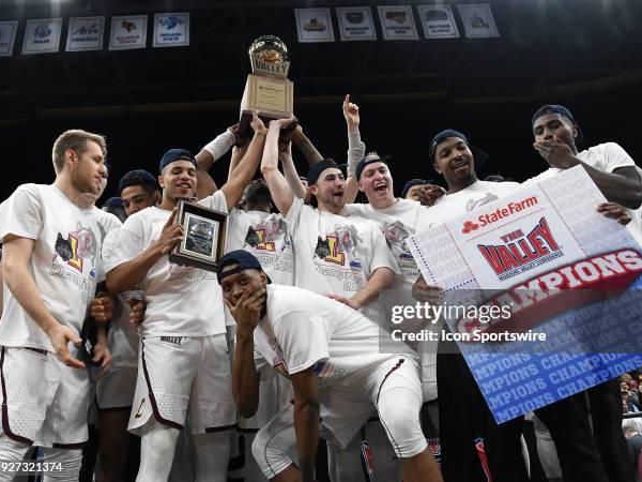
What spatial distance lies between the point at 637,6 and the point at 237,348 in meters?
10.9

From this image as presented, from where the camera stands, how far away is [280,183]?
10.7 ft

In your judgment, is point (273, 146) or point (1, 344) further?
point (273, 146)

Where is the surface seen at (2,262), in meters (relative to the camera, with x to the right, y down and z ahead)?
(-1.37, 0.09, 2.41)

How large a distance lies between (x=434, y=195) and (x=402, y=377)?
1.32 meters

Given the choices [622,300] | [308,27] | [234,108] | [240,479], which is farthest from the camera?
[234,108]

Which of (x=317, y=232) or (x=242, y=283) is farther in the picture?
(x=317, y=232)

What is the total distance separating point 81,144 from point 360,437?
2055mm

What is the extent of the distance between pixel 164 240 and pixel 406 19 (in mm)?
7948

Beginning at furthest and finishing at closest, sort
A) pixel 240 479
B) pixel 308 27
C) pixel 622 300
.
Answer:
pixel 308 27 > pixel 240 479 > pixel 622 300

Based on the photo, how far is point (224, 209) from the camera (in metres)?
3.05

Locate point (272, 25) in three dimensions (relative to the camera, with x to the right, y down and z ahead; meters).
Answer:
(-0.84, -3.74, 9.69)

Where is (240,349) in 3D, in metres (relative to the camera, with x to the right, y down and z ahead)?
(-0.34, 0.46, 2.37)

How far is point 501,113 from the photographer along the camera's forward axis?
11460mm

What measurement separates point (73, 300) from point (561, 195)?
7.13 feet

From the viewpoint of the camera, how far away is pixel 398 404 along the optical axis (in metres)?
2.21

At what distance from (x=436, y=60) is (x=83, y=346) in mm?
9489

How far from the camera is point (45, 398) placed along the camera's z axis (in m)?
2.24

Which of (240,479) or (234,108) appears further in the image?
(234,108)

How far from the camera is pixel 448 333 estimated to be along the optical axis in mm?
2431

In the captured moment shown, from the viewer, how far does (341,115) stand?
11204mm

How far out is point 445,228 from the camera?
2.42 metres

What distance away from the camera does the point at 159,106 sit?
1111cm
